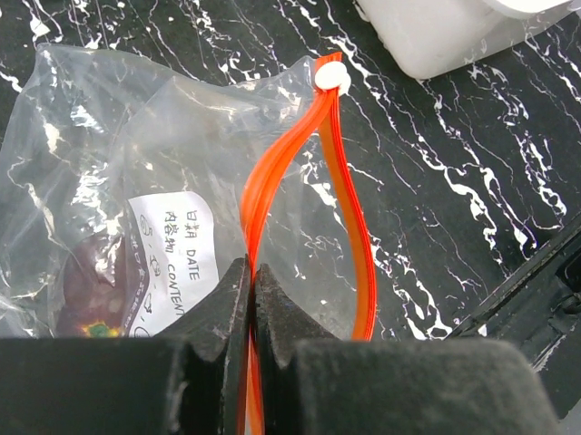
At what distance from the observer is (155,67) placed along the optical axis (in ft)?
1.187

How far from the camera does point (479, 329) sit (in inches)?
15.94

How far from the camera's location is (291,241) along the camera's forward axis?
1.186 feet

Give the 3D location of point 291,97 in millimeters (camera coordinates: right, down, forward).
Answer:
(1, -123, 403)

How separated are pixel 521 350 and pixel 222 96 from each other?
0.394m

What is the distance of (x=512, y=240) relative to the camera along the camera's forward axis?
1.476 feet

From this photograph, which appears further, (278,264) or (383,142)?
(383,142)

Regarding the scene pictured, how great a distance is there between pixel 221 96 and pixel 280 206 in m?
0.122

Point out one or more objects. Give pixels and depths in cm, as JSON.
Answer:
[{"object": "zip-top bag", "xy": [80, 136], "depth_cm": 31.9}]

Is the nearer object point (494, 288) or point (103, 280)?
point (103, 280)

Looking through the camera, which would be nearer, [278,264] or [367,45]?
[278,264]

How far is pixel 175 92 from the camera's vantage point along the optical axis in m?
0.362

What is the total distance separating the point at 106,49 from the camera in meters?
0.351

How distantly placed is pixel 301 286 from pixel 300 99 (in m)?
0.191

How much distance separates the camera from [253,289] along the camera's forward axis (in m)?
0.116

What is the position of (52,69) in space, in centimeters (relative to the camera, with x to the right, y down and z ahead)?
(-20.8, -13.0, 32.5)

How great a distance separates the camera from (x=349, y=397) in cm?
3.2

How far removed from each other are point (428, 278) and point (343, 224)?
0.103m
